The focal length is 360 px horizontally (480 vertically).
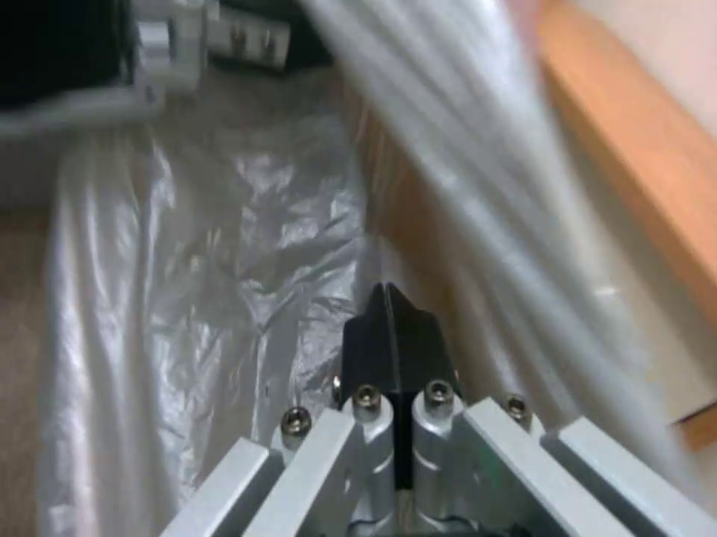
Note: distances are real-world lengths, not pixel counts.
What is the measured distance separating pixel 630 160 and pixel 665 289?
0.062 metres

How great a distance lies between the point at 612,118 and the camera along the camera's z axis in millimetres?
255

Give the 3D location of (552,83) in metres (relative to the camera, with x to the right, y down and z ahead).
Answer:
(0.137, -0.100, 0.256)

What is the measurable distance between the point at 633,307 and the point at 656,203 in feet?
0.183

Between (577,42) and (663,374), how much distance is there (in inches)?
9.86

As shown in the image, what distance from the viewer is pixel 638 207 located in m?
0.213

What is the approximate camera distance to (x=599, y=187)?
246 mm

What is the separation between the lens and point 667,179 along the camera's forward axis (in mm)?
238

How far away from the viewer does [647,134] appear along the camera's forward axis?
28.3 centimetres

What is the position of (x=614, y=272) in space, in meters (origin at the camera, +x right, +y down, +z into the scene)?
(0.172, 0.002, 0.243)

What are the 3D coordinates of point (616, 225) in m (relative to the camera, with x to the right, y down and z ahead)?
(0.172, -0.022, 0.240)

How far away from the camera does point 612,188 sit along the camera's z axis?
9.41 inches

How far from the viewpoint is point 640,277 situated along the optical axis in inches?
9.02

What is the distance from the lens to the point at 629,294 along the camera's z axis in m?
0.235

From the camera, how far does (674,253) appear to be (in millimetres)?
198
